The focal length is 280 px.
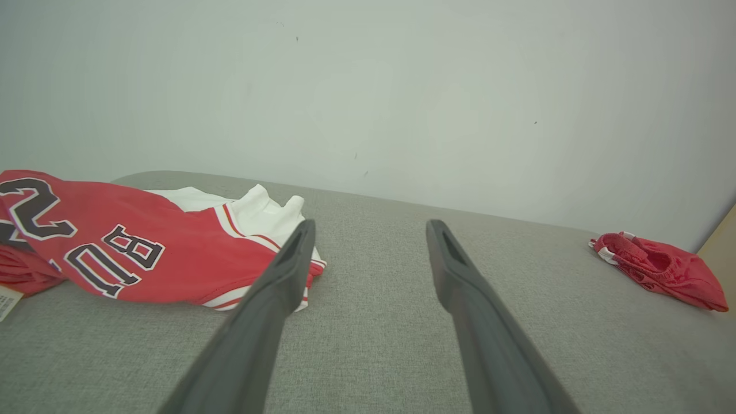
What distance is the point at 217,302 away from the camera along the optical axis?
0.220 metres

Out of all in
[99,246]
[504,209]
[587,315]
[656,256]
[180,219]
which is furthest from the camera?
[504,209]

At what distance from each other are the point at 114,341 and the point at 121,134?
1.635ft

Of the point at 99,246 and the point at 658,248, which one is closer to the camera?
the point at 99,246

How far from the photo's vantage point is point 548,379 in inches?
2.13

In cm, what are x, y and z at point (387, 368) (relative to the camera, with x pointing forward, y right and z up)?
(22.4, 1.5, -12.2)

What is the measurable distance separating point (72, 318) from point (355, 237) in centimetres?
26.9

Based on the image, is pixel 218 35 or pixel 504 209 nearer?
pixel 218 35

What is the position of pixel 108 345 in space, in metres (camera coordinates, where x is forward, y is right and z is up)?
(0.190, -0.188, -0.092)

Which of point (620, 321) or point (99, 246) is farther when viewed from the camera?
point (620, 321)

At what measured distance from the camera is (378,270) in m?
0.314

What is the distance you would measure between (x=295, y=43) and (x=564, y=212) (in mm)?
770

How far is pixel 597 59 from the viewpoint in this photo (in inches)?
22.73

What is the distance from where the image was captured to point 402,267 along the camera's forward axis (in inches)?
12.87

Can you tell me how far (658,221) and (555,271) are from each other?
29.20 inches

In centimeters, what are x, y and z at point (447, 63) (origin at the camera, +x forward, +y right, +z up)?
(54.3, 15.4, 30.6)

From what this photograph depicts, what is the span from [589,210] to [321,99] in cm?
76.1

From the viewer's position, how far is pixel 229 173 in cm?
57.5

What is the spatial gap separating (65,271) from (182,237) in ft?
0.273

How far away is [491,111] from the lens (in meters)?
0.597

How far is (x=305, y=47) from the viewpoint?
0.496 m

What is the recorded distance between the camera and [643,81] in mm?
612

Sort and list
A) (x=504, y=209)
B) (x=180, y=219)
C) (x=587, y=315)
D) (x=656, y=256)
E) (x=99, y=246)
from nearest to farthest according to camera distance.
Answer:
(x=99, y=246)
(x=180, y=219)
(x=587, y=315)
(x=656, y=256)
(x=504, y=209)
